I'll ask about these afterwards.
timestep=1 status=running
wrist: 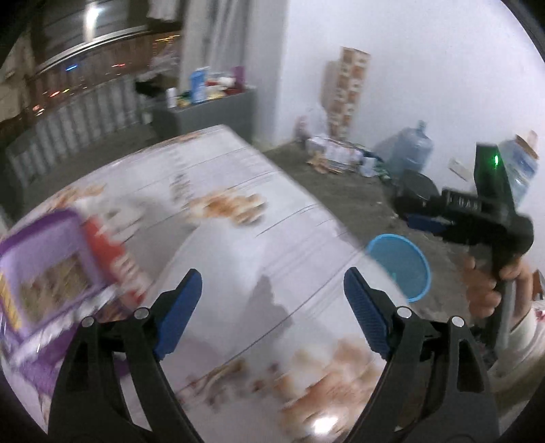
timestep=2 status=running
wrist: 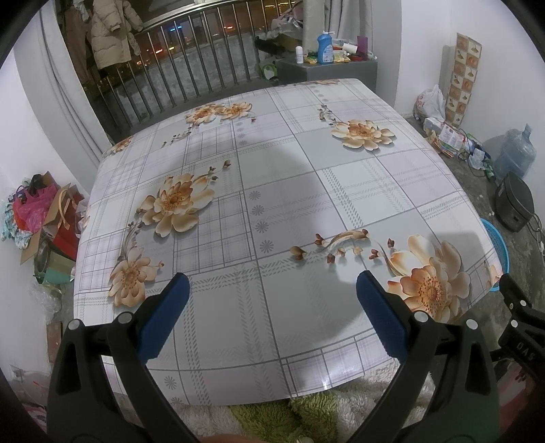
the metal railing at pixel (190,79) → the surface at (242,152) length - 2168 millimetres.
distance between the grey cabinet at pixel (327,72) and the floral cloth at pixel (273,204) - 1006 millimetres.
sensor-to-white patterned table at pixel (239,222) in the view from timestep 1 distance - 273 millimetres.
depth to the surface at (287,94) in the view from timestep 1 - 1193 millimetres.
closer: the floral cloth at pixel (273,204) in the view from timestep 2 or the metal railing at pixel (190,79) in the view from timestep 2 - The floral cloth.
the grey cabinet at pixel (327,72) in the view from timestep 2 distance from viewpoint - 871 millimetres.
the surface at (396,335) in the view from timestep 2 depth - 62 millimetres.
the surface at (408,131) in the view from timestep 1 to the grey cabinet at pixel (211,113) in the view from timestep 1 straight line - 1181 millimetres.
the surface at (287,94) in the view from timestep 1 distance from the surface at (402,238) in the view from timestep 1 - 1093 millimetres.
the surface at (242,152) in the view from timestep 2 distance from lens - 313 millimetres.
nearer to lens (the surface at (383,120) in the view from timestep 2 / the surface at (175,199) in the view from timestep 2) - The surface at (175,199) in the view from timestep 2.
